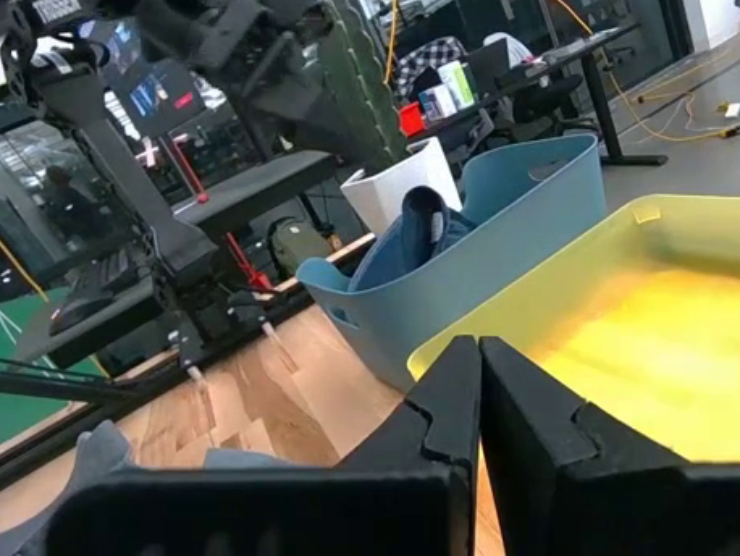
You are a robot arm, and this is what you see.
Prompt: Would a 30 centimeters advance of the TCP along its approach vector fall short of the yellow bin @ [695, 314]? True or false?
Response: false

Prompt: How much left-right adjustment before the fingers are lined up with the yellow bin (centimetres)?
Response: 18.2 right

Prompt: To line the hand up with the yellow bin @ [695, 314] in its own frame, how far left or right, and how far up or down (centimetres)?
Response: 18.2 right, 11.2 down

